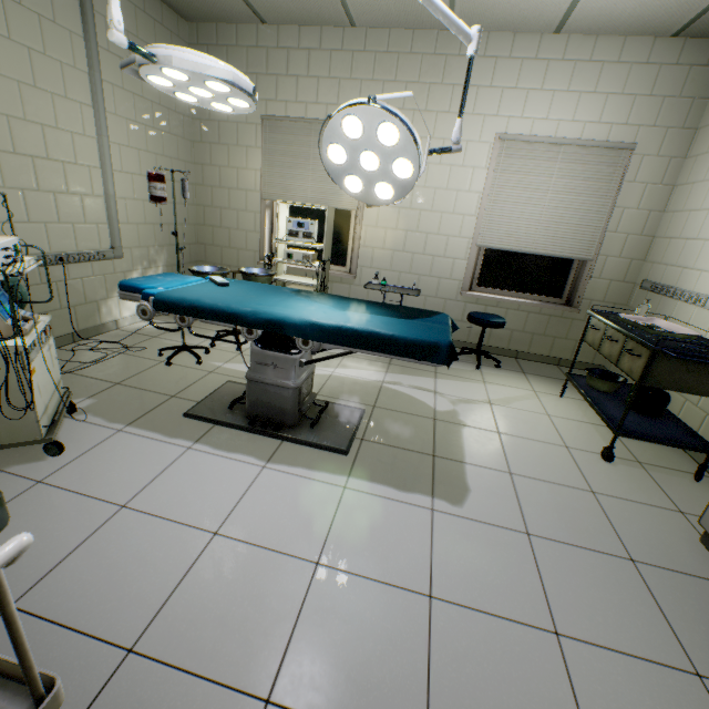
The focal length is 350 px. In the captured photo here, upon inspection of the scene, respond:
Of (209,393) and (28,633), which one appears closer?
(28,633)

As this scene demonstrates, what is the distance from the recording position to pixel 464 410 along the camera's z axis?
3068mm

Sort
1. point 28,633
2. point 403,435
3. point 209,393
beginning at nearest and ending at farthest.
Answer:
point 28,633
point 403,435
point 209,393

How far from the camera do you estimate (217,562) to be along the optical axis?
153 cm

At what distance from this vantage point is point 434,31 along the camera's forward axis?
3.63 m

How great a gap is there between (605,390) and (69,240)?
4972 millimetres

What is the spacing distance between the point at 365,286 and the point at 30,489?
311 cm

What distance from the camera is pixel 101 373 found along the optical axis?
9.66ft

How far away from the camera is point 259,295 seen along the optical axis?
93.1 inches

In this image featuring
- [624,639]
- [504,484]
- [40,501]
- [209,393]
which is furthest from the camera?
[209,393]

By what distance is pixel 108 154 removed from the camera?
340cm

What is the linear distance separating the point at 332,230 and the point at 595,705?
4.22 m

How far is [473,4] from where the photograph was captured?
3125 mm

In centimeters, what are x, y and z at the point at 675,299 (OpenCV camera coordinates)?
(292, -50, 323)

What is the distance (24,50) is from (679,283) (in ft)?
18.8

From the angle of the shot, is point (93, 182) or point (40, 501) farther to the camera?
point (93, 182)

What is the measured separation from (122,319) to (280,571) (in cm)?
357

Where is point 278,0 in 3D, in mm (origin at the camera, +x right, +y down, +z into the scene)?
(-732, -3413, 3418)

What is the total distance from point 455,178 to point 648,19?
1899 mm

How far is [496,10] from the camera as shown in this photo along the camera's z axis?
3162 millimetres

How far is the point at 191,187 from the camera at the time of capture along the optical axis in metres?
4.65

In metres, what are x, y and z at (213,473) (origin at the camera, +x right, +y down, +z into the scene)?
(-0.80, 0.68, 2.02)

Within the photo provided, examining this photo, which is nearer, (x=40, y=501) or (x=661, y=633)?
(x=661, y=633)
